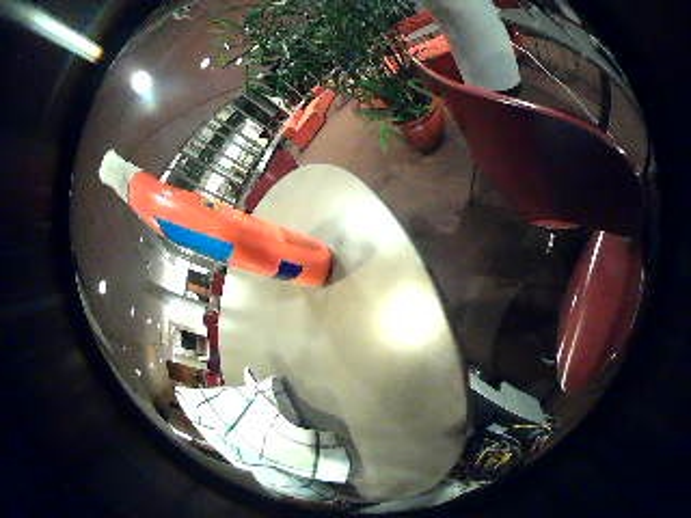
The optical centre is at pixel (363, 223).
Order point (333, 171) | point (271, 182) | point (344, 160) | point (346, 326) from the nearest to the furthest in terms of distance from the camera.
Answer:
point (346, 326) → point (333, 171) → point (271, 182) → point (344, 160)

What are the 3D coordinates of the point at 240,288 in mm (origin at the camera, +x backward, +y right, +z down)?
(-374, -359, 206)

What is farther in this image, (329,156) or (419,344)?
(329,156)

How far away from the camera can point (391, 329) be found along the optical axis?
0.354 ft

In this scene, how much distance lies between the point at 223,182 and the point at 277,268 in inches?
225.05

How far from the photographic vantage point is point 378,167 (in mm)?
1524

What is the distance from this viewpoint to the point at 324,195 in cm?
24.3

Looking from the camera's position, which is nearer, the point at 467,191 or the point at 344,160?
the point at 467,191

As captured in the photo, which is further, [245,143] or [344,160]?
[245,143]

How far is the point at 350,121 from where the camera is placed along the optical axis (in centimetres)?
255.2

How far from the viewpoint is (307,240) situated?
165mm

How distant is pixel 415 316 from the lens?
102mm

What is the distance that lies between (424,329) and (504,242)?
0.86m

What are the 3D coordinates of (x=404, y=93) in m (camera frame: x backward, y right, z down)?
(-0.768, 0.225, -0.695)

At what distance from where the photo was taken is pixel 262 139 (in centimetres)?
500.5

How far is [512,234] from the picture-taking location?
633mm

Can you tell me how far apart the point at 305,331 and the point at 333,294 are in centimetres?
6.6

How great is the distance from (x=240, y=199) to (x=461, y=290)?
532.4 centimetres

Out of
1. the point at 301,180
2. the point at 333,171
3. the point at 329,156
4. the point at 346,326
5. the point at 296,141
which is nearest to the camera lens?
the point at 346,326

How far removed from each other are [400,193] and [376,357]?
1.19 meters

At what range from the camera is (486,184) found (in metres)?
0.82

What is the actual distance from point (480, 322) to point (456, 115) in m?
0.85

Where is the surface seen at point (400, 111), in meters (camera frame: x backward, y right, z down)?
(-0.874, 0.216, -0.645)
